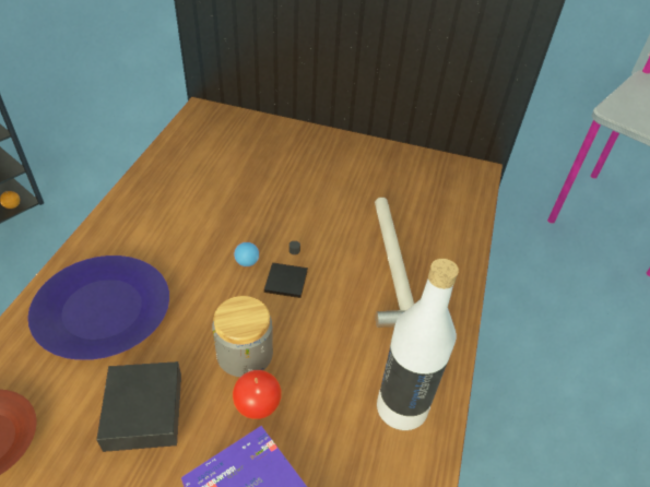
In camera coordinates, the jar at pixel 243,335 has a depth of seventy-nine centimetres.
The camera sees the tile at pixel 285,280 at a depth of ninety-nine centimetres.
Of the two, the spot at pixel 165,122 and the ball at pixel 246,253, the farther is the spot at pixel 165,122.
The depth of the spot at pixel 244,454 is seventy-four centimetres.
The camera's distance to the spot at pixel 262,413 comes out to seventy-eight centimetres.
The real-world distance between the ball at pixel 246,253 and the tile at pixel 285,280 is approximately eight centimetres.
